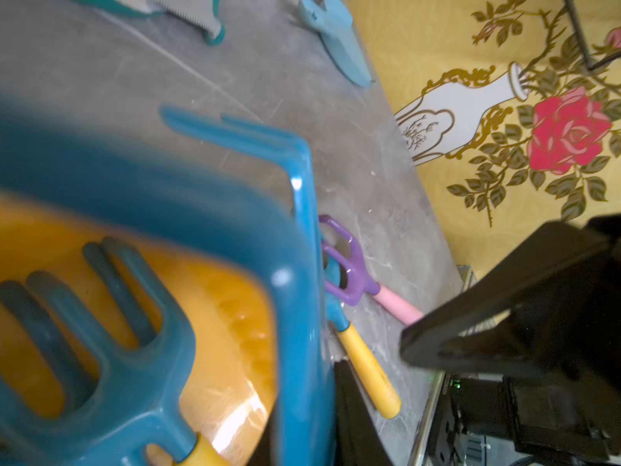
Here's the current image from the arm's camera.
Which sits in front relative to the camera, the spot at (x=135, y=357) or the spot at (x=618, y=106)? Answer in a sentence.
That's the spot at (x=135, y=357).

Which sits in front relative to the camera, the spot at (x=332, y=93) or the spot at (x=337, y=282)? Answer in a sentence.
That's the spot at (x=337, y=282).

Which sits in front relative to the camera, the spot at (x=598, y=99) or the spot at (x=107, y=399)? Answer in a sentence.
That's the spot at (x=107, y=399).

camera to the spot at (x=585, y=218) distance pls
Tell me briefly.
0.462 m.

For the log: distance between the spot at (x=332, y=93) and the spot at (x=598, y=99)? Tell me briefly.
0.431 m

